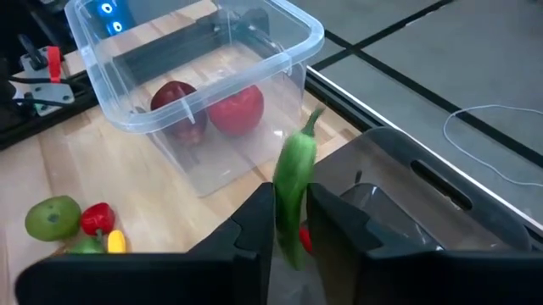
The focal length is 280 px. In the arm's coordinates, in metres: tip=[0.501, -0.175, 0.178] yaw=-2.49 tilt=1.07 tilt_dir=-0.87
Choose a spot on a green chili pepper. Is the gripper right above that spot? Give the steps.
Green chili pepper: pixel (295, 183)
Where the gripper would land: (296, 197)
Error right in the picture ≈ 0.000 m
Error up in the picture ≈ 0.004 m
Picture right, in the arm's axes = (cos(yaw), sin(yaw)) = (cos(-2.49), sin(-2.49)) = (-0.795, -0.606)
Picture up, in the arm's axes = (-sin(yaw), cos(yaw)) = (0.606, -0.795)
Move = error right × picture right + error up × picture up = 0.000 × (-0.795, -0.606) + 0.004 × (0.606, -0.795) = (0.002, -0.003) m
New position = tip + move = (0.501, -0.175) + (0.002, -0.003) = (0.503, -0.178) m
Length of the move = √(0.002² + (-0.003)²) = 0.004 m
Lined up (within 0.02 m)? 0.004 < 0.02, so yes
